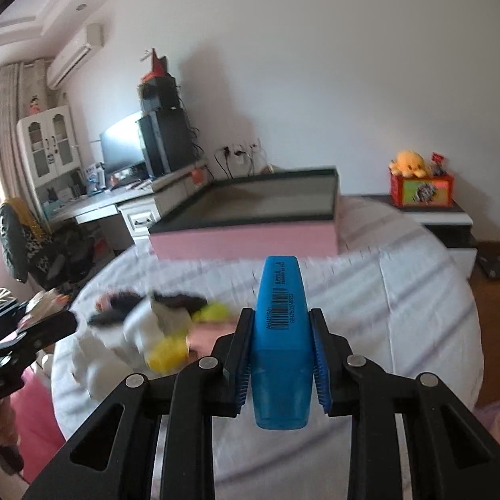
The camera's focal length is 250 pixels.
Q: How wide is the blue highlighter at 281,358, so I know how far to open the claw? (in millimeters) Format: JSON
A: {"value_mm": 25}
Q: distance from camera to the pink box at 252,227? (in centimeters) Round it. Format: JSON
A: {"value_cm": 30}
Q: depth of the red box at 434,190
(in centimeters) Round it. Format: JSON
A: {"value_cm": 102}
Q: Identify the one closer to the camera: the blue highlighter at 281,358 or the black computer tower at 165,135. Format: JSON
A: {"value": "blue highlighter"}
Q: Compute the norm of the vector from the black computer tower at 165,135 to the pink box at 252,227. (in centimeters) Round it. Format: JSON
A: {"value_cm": 116}
